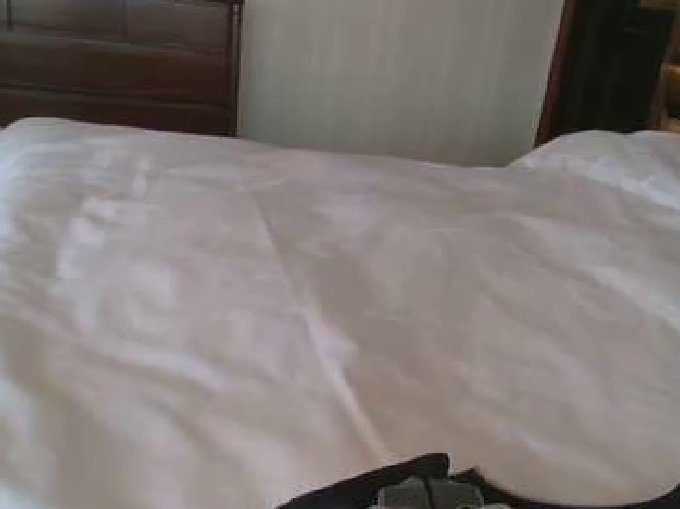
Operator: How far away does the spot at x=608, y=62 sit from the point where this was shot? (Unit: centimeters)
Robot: 349.5 centimeters.
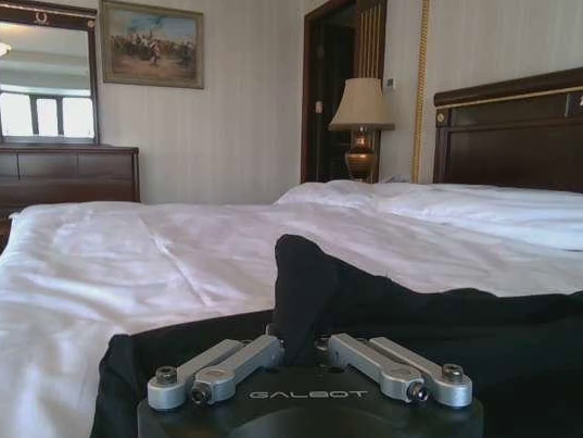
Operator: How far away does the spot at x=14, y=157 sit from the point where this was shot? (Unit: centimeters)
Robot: 265.8 centimeters.
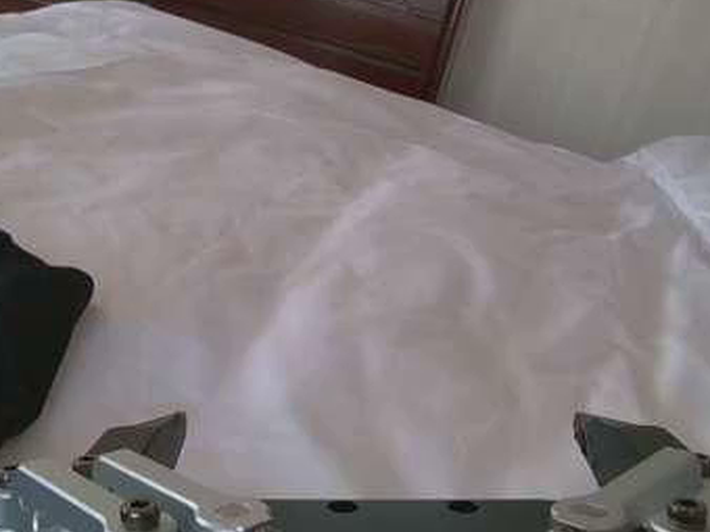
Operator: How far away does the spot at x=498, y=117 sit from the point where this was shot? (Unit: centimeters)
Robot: 337.9 centimeters.
